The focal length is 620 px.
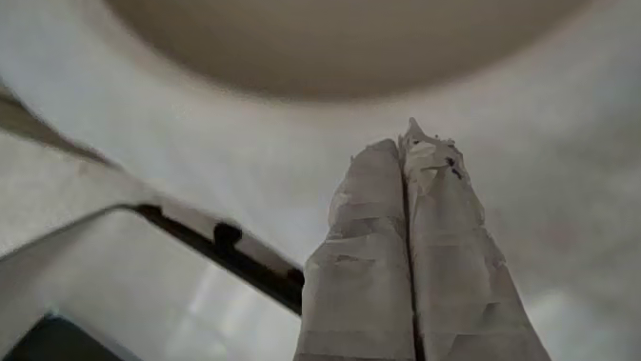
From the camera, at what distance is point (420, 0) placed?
174 millimetres

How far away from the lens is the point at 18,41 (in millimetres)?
250

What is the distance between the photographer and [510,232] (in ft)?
0.570

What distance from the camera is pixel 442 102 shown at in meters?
0.167

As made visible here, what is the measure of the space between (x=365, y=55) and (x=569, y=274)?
0.084 m

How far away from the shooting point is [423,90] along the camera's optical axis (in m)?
0.168

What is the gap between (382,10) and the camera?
7.00 inches

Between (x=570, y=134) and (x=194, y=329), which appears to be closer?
(x=570, y=134)

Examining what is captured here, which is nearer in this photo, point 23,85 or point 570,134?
point 570,134

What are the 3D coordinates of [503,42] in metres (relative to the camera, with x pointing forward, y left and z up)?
(0.164, -0.050, 0.037)

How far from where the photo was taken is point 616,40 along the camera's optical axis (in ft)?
0.509

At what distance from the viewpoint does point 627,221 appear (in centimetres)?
16.0

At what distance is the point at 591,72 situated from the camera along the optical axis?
0.523 ft

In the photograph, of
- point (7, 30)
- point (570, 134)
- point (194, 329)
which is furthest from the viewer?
point (194, 329)

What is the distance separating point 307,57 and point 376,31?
22 mm

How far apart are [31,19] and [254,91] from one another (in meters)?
0.113

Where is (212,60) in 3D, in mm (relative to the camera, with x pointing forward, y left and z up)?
(188, 32, 36)

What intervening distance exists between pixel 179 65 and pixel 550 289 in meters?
0.125

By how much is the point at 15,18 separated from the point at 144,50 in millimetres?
88

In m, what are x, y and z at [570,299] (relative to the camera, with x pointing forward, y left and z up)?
(0.164, -0.069, -0.033)

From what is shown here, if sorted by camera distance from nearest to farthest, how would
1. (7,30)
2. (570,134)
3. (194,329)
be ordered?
1. (570,134)
2. (7,30)
3. (194,329)

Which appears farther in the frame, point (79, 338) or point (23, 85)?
point (79, 338)
